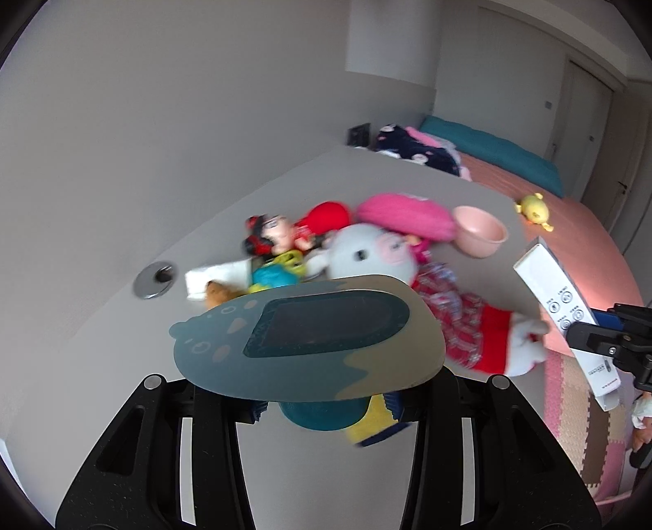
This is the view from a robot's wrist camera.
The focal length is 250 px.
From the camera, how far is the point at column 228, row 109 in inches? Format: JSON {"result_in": 11.6}
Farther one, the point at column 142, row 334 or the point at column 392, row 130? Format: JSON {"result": "point at column 392, row 130"}
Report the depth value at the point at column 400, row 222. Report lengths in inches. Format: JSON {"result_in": 10.6}
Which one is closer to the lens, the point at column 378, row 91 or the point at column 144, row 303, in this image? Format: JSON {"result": "point at column 144, row 303"}
